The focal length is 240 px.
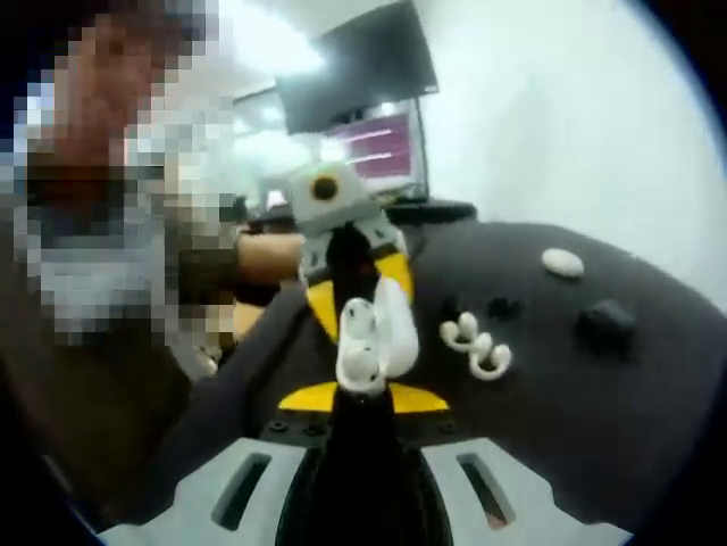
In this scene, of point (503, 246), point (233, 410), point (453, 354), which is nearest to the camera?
point (233, 410)

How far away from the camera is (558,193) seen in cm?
52.4

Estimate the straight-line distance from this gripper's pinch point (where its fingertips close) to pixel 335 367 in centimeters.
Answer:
3.3

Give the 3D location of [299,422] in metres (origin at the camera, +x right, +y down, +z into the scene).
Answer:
(-0.023, 0.052, 0.070)

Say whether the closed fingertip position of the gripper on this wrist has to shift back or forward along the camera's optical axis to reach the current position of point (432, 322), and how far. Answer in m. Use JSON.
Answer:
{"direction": "forward", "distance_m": 0.055}

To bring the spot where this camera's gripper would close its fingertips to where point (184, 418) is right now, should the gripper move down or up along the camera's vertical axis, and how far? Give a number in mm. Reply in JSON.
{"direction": "down", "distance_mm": 30}

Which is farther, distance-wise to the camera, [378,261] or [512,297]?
[512,297]

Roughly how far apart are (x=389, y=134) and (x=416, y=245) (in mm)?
452

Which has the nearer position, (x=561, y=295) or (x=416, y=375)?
(x=416, y=375)

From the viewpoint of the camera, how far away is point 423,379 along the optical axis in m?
0.126

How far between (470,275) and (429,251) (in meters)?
0.121

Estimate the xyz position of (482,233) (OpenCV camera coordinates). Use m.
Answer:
(0.263, -0.090, 0.486)

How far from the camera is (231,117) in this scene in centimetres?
202.2

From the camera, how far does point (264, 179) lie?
7.363 feet

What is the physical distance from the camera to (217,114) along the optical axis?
198.3cm

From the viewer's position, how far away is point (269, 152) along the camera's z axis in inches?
85.26

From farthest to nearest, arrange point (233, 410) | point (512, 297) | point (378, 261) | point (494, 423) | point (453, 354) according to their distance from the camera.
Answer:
point (512, 297) > point (378, 261) > point (453, 354) > point (233, 410) > point (494, 423)

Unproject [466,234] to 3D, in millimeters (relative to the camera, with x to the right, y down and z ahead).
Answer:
(222, -86, 486)

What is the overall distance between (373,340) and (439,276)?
0.189 meters

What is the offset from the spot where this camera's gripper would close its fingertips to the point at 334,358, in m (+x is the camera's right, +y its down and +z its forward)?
(-0.031, 0.001, 0.024)

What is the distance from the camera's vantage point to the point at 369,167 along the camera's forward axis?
739 millimetres

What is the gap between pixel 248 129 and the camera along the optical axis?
2.080m

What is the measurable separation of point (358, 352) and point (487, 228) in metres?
0.575

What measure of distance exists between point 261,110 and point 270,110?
11.7cm

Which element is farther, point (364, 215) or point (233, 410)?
point (364, 215)

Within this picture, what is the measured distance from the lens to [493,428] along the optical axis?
0.084 metres

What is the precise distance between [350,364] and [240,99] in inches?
122.68
